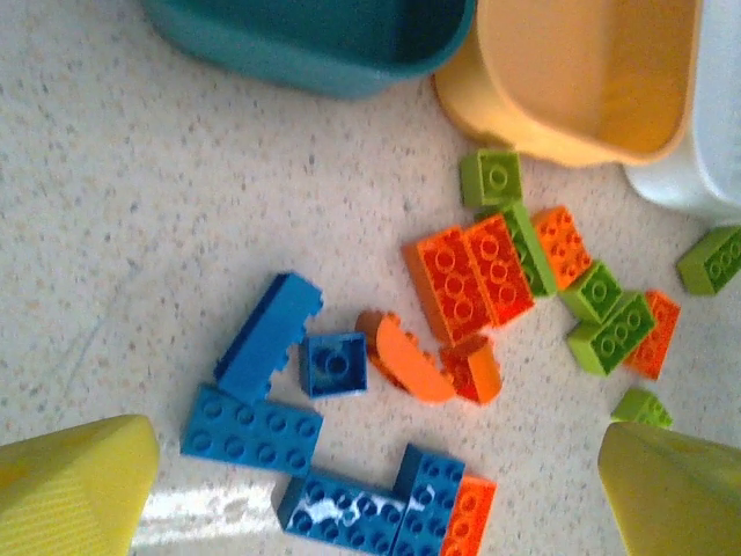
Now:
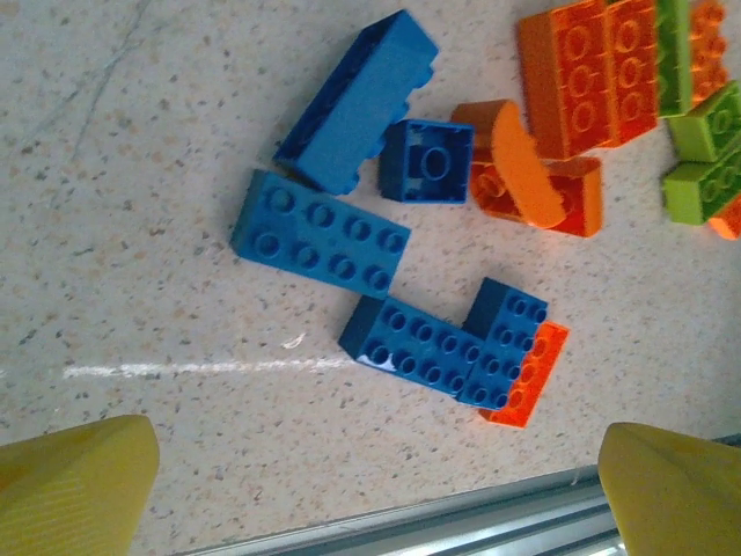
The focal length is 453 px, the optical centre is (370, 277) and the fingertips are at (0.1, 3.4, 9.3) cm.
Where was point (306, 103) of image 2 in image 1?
[236, 330]
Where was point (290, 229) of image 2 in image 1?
[220, 429]
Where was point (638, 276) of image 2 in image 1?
[567, 423]
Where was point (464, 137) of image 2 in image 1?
[357, 343]
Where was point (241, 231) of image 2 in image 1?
[185, 432]
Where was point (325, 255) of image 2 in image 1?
[251, 445]
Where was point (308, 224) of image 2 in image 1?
[235, 423]
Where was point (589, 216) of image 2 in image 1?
[483, 386]
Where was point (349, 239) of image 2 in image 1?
[269, 431]
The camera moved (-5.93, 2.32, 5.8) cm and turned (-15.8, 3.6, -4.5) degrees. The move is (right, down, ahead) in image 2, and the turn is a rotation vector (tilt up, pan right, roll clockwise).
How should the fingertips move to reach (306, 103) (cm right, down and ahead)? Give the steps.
Match in image 1: (236, 330)
Lens distortion: small
With the camera's turn undone = (236, 330) rotated by (15.8, -3.6, 4.5) degrees = (204, 192)
Parallax in x = 204 - 306 = -102 px
Pixels from centre = 204 - 370 = -166 px
Depth = (focal length * move right - pixels from centre * move ahead) / parallax = (453 * (-5.93) - (-166) * 5.8) / (-102) = (-2686.29 - (-962.8)) / (-102) = -1723.49 / (-102) = 16.9 cm
Right of the camera = (x - centre x) * depth / focal length = (306 - 370) * 16.9 / 453 = -2.4 cm
Down from the camera = (y - centre y) * depth / focal length = (103 - 277) * 16.9 / 453 = -6.5 cm
Offset = (right, down, depth) - fingertips = (-2.4, -6.5, 16.9) - (0.1, 3.4, 9.3) = (-2.5, -9.9, 7.6) cm
Would the fingertips close on that exact spot? no
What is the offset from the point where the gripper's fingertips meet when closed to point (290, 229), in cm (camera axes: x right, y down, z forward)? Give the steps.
Match in image 1: (220, 429)
Lens distortion: small
With the camera's turn undone = (220, 429) rotated by (15.8, -3.6, 4.5) degrees = (189, 288)
Parallax in x = 189 - 290 = -101 px
Pixels from centre = 189 - 370 = -181 px
Depth = (focal length * move right - pixels from centre * move ahead) / parallax = (453 * (-5.93) - (-181) * 5.8) / (-101) = (-2686.29 - (-1049.8)) / (-101) = -1636.49 / (-101) = 16.2 cm
Right of the camera = (x - centre x) * depth / focal length = (290 - 370) * 16.2 / 453 = -2.9 cm
Down from the camera = (y - centre y) * depth / focal length = (229 - 277) * 16.2 / 453 = -1.7 cm
Offset = (right, down, depth) - fingertips = (-2.9, -1.7, 16.2) - (0.1, 3.4, 9.3) = (-3.0, -5.1, 6.9) cm
Would the fingertips close on that exact spot? no
